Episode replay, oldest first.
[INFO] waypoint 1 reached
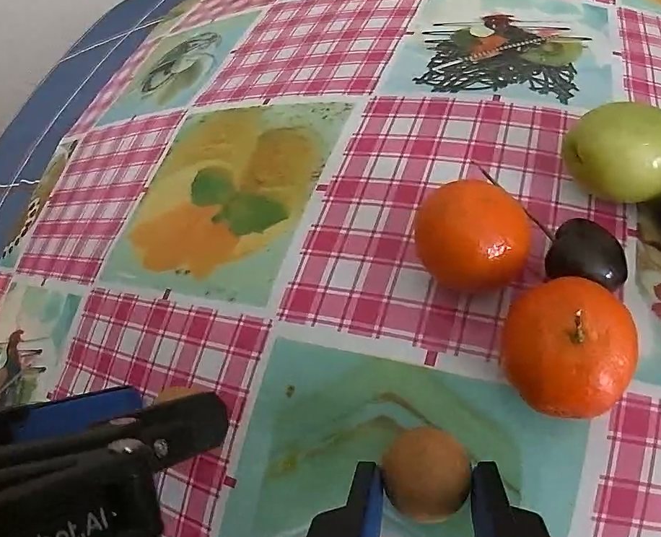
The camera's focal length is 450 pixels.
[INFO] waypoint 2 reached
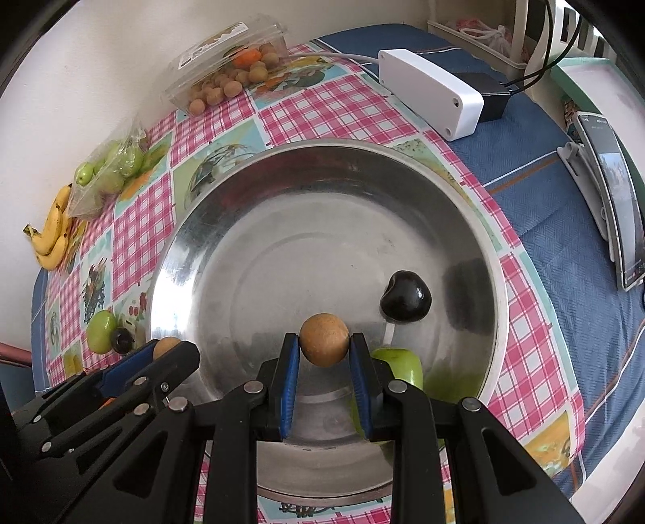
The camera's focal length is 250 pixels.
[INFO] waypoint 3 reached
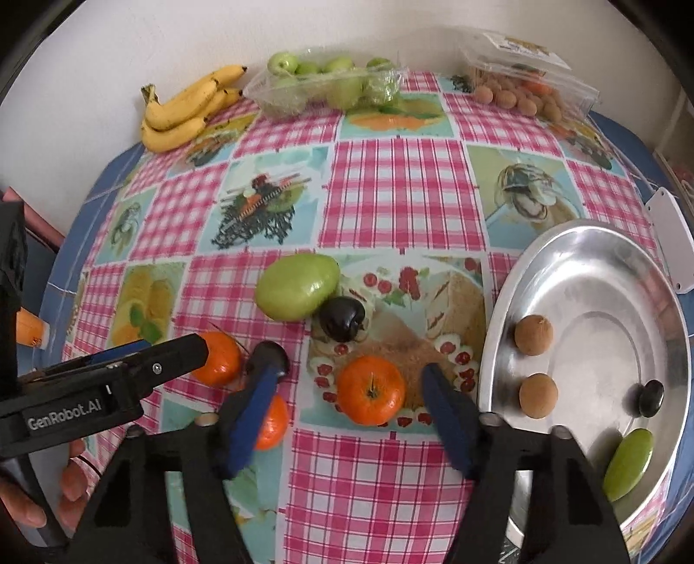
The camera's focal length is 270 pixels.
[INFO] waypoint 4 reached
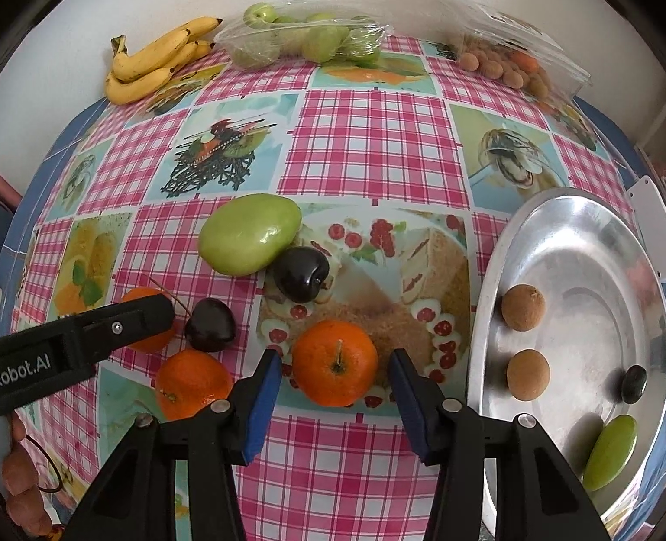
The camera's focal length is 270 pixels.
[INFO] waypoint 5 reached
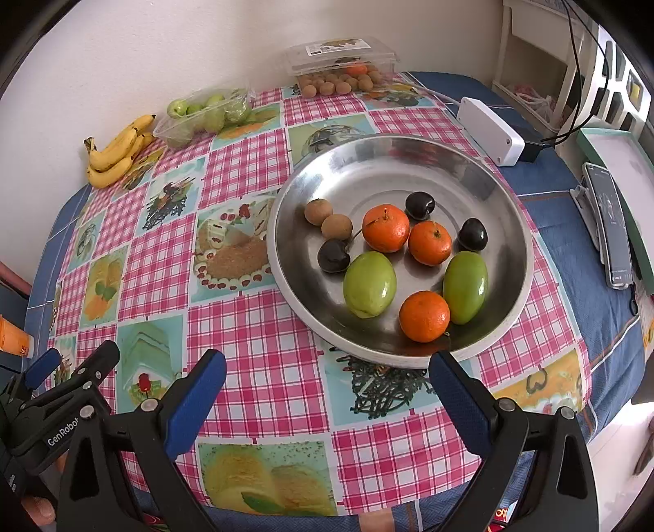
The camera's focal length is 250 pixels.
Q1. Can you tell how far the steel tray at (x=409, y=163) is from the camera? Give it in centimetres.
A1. 24.8 cm, roughly.

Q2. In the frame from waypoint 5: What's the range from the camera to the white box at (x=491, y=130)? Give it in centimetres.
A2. Estimated at 23.1 cm.

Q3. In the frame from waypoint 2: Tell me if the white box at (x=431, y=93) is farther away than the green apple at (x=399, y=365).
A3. Yes

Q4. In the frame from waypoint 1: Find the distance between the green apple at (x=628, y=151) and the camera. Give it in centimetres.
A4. I'd estimate 12.2 cm.

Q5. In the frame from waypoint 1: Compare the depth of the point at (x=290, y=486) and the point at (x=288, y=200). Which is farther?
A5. That would be the point at (x=288, y=200).

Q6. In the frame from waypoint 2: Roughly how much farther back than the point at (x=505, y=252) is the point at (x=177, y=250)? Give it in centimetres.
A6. Estimated 3.2 cm.

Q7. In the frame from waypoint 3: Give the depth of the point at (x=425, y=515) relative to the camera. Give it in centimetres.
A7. Somewhere near 11.7 cm.

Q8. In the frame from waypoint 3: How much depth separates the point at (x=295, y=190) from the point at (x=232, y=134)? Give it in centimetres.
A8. 6.8 cm behind.

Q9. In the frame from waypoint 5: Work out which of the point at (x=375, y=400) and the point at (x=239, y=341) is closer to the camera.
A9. Closer: the point at (x=375, y=400)

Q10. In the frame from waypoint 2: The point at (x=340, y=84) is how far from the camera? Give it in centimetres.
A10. Approximately 21.5 cm.

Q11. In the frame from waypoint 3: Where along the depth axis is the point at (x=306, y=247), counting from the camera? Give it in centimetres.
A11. I'd estimate 19.7 cm.

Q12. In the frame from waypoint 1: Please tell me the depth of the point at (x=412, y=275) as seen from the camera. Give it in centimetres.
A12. Approximately 15.9 cm.

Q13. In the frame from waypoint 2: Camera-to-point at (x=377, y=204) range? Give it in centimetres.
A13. It's about 16.3 cm away.

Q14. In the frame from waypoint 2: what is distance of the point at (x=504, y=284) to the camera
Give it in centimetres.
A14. 10.4 cm or so.

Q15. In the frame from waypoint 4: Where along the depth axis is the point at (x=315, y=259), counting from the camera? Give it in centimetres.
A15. About 12.5 cm from the camera.

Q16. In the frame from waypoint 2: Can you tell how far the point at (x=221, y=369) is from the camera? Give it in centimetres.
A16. It's 16.4 cm away.

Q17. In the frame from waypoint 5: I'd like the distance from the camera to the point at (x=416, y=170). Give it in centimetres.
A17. About 24.7 cm.

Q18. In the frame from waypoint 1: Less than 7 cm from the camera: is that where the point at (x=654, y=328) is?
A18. No

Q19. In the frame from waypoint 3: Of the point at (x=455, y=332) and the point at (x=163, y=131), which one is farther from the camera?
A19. It's the point at (x=163, y=131).

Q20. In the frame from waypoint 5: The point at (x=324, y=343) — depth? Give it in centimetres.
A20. Depth: 19.4 cm.

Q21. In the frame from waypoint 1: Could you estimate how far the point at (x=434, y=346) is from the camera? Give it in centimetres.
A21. Around 14.4 cm.

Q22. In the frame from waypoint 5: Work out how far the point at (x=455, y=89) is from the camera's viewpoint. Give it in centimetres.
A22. I'd say 34.2 cm.

